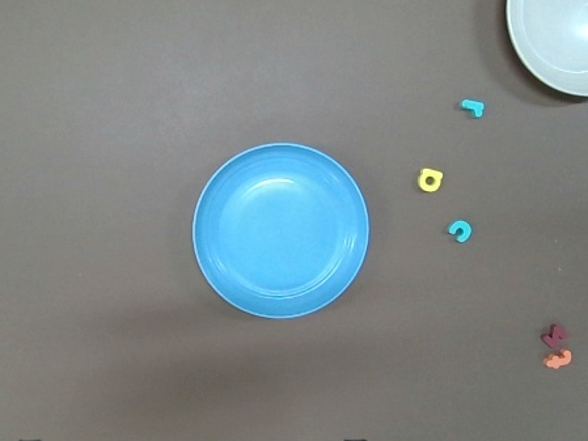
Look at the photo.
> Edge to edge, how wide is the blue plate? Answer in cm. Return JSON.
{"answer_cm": 19.7}
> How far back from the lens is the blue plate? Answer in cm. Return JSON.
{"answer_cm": 58.2}
